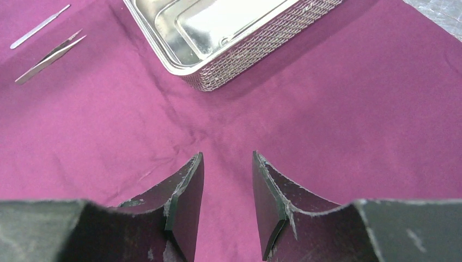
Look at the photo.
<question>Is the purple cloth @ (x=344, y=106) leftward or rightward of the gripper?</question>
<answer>Right</answer>
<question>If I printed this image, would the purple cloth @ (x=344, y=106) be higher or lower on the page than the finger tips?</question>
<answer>Higher</answer>
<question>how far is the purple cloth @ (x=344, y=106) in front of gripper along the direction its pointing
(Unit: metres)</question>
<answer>0.099 m</answer>
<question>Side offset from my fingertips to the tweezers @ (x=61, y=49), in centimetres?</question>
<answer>26.0 cm left</answer>
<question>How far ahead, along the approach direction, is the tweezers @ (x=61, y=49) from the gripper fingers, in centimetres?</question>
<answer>24.7 cm</answer>
